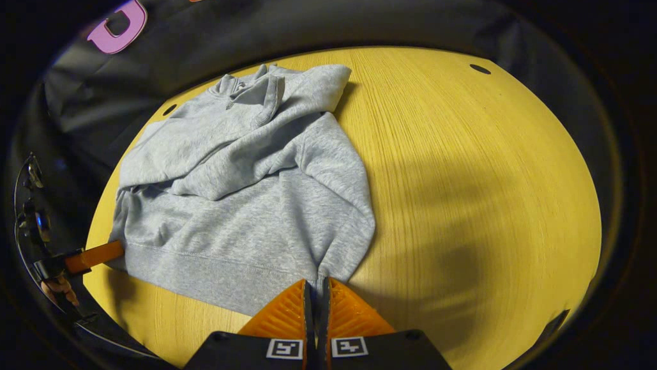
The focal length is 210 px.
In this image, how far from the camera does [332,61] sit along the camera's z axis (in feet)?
1.22

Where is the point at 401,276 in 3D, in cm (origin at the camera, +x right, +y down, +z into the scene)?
(5.8, 7.8, 13.7)

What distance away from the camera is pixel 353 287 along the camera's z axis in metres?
0.14

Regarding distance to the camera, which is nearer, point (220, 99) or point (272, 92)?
point (272, 92)

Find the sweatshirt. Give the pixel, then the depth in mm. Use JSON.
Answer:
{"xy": [248, 198], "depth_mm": 189}

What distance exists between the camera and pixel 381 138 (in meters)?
0.22

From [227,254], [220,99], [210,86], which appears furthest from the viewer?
[210,86]

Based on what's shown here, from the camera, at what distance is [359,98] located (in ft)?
0.89

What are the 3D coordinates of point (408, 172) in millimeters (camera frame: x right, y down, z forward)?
(78, -14, 189)

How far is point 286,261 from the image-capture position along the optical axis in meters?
0.15

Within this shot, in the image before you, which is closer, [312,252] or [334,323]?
[334,323]

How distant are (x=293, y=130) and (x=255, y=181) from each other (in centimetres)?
6.8

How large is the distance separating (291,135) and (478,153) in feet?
0.68

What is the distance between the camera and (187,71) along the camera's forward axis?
1.287 ft

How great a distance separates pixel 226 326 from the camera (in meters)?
0.12

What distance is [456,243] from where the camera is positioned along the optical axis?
0.14 m

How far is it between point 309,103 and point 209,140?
0.12 meters

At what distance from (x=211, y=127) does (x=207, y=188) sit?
96 mm
